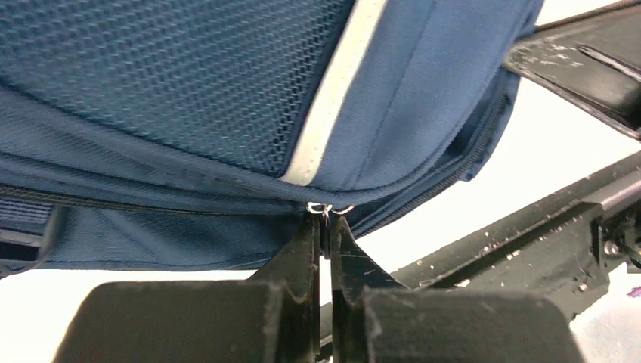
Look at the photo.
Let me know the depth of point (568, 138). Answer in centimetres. approximately 31.4 centimetres
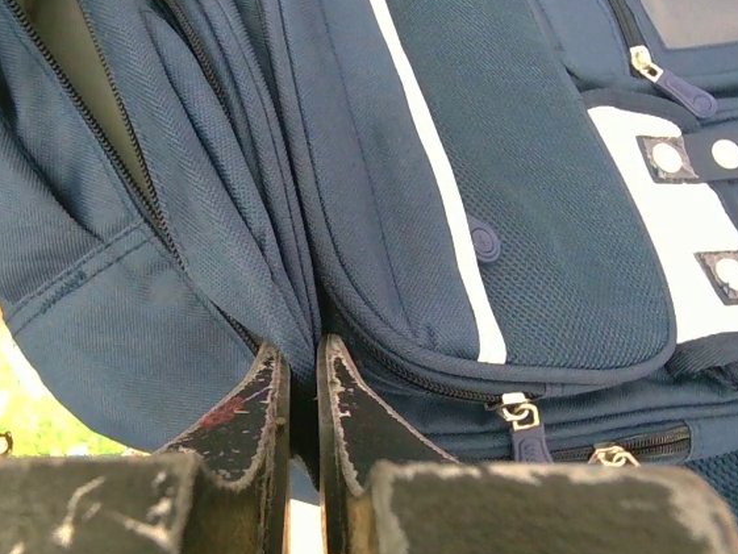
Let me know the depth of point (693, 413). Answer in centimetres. approximately 20.6 centimetres
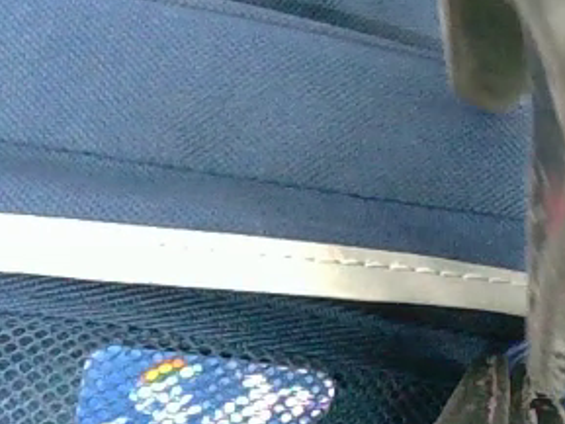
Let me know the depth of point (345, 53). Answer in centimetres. approximately 16.1 centimetres
